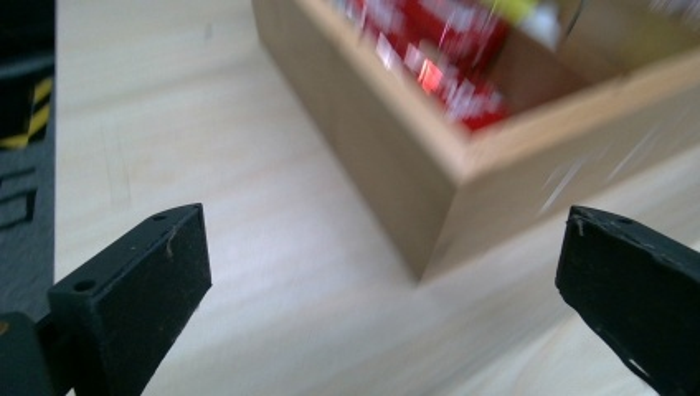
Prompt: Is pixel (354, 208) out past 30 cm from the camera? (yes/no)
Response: No

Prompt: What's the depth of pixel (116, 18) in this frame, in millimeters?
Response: Roughly 335 mm.

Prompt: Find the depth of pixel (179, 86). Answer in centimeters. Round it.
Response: Close to 27 cm.

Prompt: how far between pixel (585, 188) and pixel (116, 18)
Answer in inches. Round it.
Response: Roughly 16 in in a straight line.

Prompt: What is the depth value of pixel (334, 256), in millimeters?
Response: I'd say 180 mm.

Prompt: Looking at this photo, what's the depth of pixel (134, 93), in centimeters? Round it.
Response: Roughly 26 cm.

